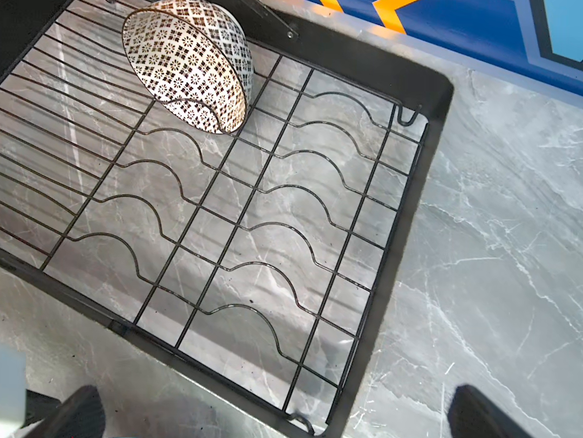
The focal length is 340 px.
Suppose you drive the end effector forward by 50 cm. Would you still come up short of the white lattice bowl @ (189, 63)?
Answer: nope
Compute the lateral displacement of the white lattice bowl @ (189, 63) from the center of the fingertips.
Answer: left: 0.086 m
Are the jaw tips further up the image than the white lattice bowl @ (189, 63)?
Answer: nope
